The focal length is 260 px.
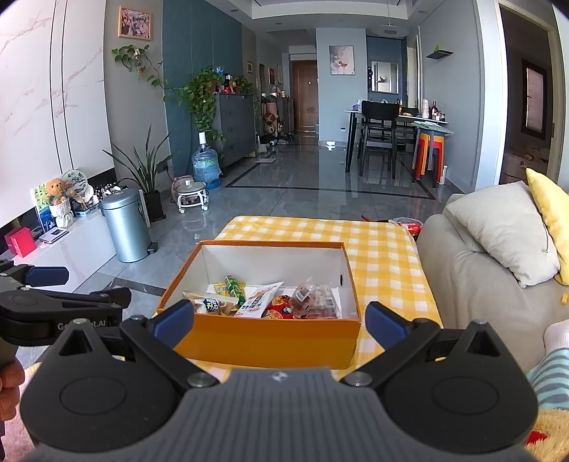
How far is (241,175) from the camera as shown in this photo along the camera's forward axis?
9.859 feet

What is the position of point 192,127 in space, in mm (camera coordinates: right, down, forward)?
(-959, -1228, 2611)

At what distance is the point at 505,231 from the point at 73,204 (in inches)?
82.62

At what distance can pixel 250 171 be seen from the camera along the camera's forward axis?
3170 mm

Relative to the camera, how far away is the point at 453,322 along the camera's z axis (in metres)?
0.588

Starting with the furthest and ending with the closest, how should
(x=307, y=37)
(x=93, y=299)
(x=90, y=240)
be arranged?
(x=307, y=37)
(x=90, y=240)
(x=93, y=299)

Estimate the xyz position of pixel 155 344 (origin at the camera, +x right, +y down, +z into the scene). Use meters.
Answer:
(-0.037, 0.031, 0.069)

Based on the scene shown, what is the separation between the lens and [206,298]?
0.449 m

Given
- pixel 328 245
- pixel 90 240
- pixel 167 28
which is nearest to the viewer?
pixel 328 245

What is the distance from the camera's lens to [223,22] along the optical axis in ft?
9.044

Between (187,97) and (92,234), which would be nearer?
(92,234)

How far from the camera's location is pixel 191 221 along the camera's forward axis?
1909 millimetres

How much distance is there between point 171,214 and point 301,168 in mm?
1757

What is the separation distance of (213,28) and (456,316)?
3.798 metres

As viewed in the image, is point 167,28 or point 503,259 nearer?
point 503,259

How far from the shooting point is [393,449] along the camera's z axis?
3.4cm

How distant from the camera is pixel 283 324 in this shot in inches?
13.40

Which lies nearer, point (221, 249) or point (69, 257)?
point (221, 249)

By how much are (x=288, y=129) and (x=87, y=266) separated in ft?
16.359

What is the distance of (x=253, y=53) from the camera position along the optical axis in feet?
12.976

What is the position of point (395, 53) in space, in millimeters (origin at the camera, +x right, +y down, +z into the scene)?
(2148, -3527, 3782)

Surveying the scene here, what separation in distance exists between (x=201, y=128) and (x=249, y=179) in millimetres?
768

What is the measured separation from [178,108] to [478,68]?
2.900 m
